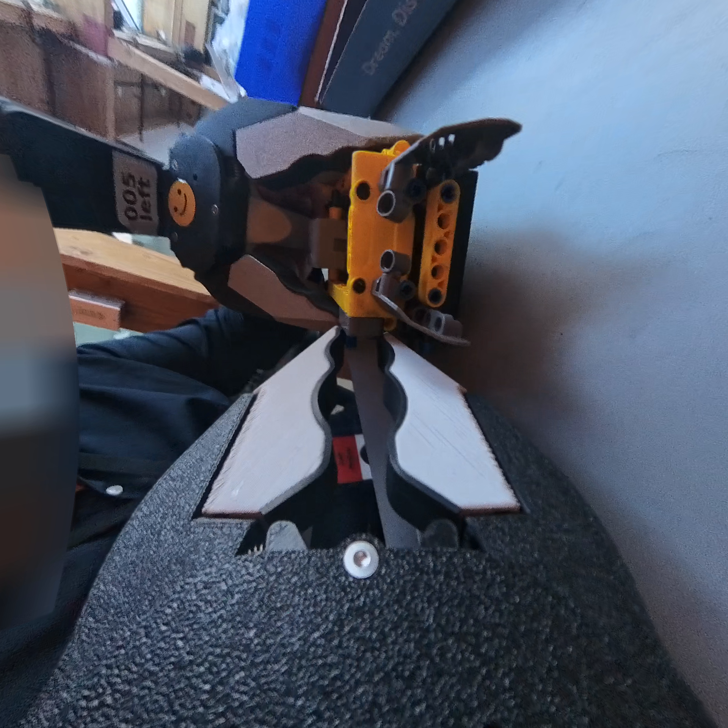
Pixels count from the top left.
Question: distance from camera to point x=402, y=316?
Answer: approximately 101 millimeters

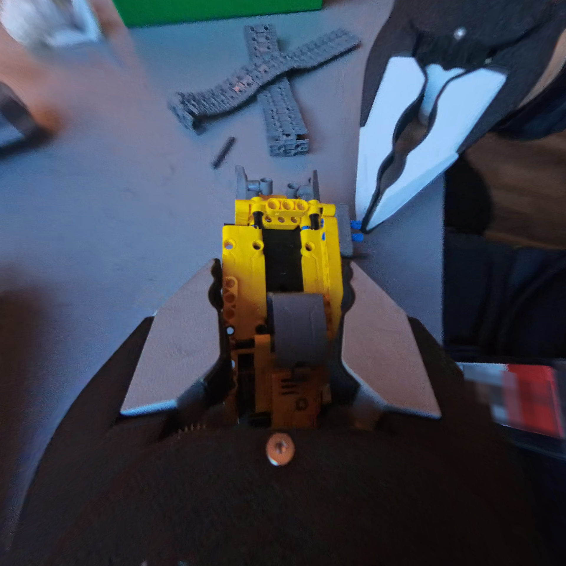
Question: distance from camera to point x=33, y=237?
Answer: approximately 188 millimeters

